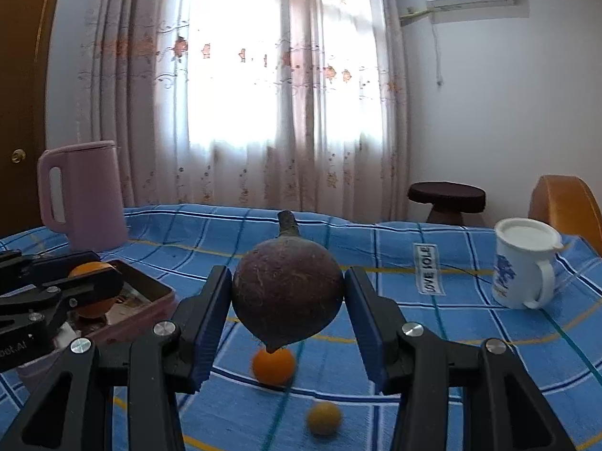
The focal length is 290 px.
Which of the two, the yellow fruit at 323,418 or the brownish-green round fruit at 289,280, is longer in real life? -> the brownish-green round fruit
In the photo, is the white mug right or left of the orange at 273,368? -> right
To get to the brownish-green round fruit at 289,280 in this view, which way must the white mug slide, left or right? -> left
quick depth q: does the brownish-green round fruit at 289,280 need to go farther from the cam or closer to the cam to get to the orange at 273,368? -> farther
is the white mug down or up from the yellow fruit at 323,418 in the frame -> up
In the picture, is the yellow fruit at 323,418 further left or further right than the white mug? -> left
